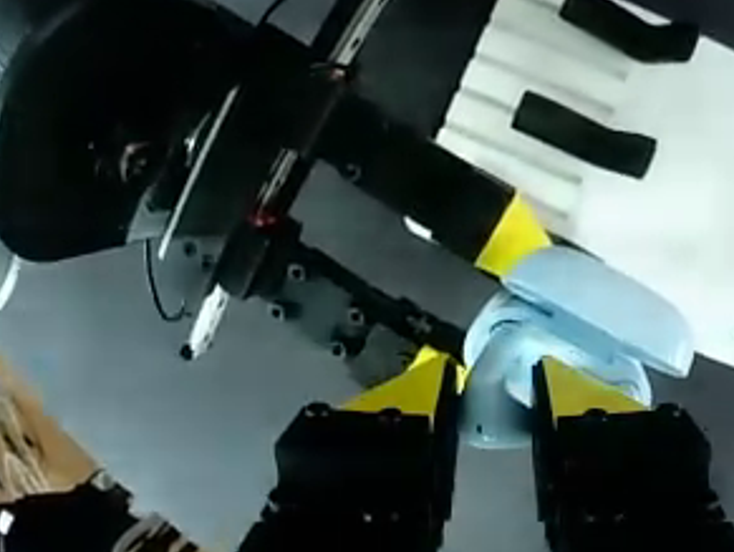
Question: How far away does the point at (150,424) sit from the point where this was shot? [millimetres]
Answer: 391

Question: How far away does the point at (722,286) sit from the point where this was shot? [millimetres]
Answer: 235

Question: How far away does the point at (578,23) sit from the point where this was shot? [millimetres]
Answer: 220

